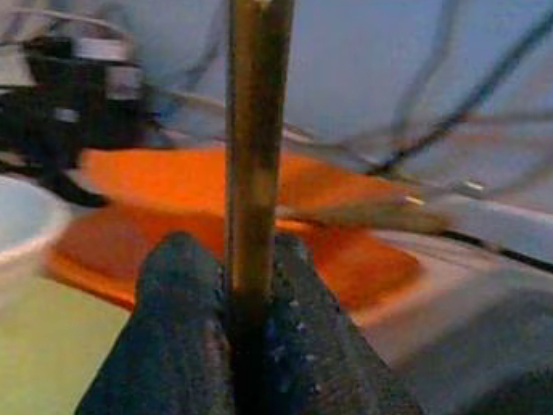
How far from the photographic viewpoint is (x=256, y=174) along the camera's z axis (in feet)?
0.233

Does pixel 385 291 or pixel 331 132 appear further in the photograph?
pixel 331 132

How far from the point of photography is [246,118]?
70 mm

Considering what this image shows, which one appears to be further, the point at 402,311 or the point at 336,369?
the point at 402,311

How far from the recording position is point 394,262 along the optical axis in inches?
15.37

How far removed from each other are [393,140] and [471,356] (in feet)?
0.721

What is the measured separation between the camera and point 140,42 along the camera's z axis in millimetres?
707

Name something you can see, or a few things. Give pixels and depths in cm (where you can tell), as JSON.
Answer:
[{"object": "steel utensil", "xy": [259, 20], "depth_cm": 6.8}, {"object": "orange plate", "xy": [201, 203]}]

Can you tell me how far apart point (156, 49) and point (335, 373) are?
669mm

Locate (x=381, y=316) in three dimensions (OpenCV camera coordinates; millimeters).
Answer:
(58, 62, 376)

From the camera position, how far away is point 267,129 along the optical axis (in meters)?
0.071

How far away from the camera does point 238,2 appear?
6.8 cm

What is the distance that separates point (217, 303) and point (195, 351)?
0.012m

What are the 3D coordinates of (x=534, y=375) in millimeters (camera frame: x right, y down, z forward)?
(128, 85, 344)

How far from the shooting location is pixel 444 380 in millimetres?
318

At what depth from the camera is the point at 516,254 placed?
18.88 inches

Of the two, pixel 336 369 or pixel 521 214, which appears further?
pixel 521 214
